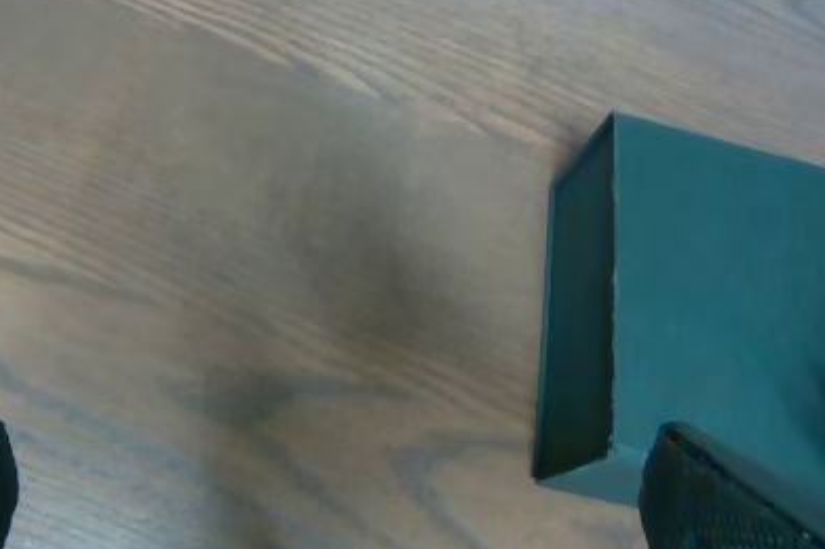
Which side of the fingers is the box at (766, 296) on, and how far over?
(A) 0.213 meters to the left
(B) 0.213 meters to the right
B
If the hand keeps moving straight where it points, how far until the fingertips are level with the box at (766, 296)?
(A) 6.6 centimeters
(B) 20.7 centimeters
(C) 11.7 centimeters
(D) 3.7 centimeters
B
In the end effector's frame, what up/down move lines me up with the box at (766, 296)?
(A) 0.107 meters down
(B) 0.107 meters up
A
